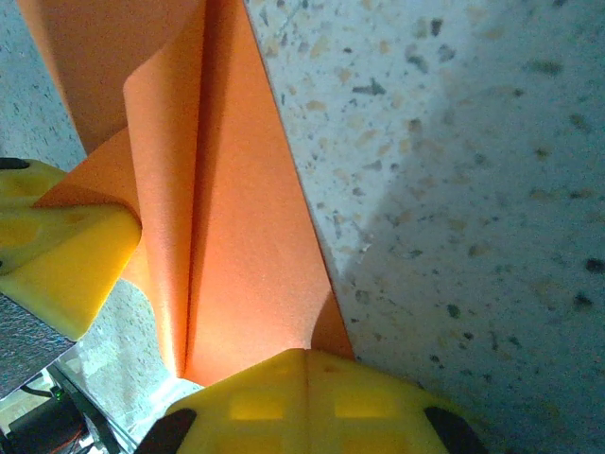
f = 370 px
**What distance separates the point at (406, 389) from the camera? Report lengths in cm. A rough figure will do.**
7

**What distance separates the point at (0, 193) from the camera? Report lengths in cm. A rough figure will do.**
11

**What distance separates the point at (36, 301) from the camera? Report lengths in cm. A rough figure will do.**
9

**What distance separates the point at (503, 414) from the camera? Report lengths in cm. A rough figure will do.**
6

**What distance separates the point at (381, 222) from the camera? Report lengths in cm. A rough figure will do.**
6

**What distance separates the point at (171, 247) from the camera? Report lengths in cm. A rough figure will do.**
10

